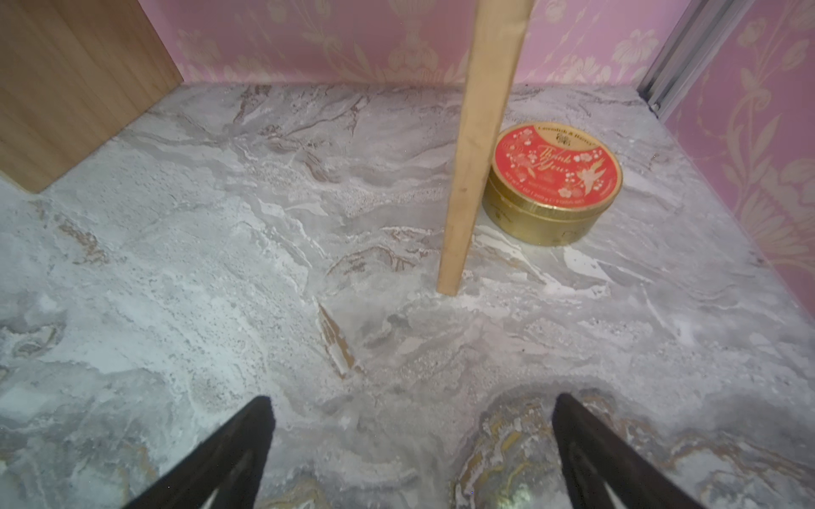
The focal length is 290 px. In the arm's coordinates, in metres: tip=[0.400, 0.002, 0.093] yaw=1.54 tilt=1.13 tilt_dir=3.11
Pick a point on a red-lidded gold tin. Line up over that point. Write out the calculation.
Red-lidded gold tin: at (553, 181)
Spot straight below the gripper: (410, 442)
Error right in the image ~ 0.105 m
Error up in the image ~ 0.147 m
Image right, in the arm's axes = (cos(yaw), sin(yaw)) = (cos(1.54), sin(1.54)) = (0.031, 1.000)
Image up, in the arm's axes = (-sin(yaw), cos(yaw)) = (-1.000, 0.031)
Move = error right * image right + error up * image up = 0.105 * (0.031, 1.000) + 0.147 * (-1.000, 0.031) = (-0.144, 0.110) m
Target = tip + move = (0.400, 0.002) + (-0.144, 0.110) = (0.256, 0.112) m
Distance to move = sqrt((-0.144)**2 + 0.110**2) = 0.181 m
Lined up already (within 0.02 m)? 0.181 >= 0.02, so no
